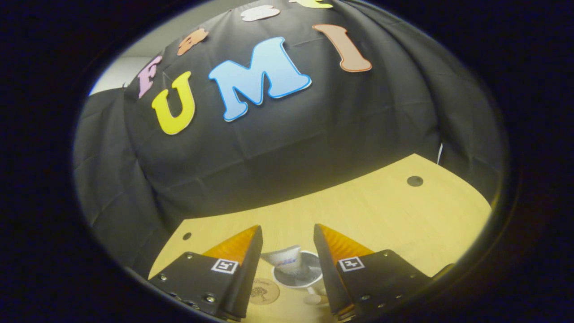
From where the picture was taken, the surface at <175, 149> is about 50.7 centimetres away.
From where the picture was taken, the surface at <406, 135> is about 46.4 centimetres away.
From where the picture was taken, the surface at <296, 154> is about 51.1 centimetres away.
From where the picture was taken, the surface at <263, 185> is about 57.0 centimetres away.
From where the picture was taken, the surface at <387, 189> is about 34.5 centimetres away.
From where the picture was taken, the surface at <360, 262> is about 6.1 centimetres away.
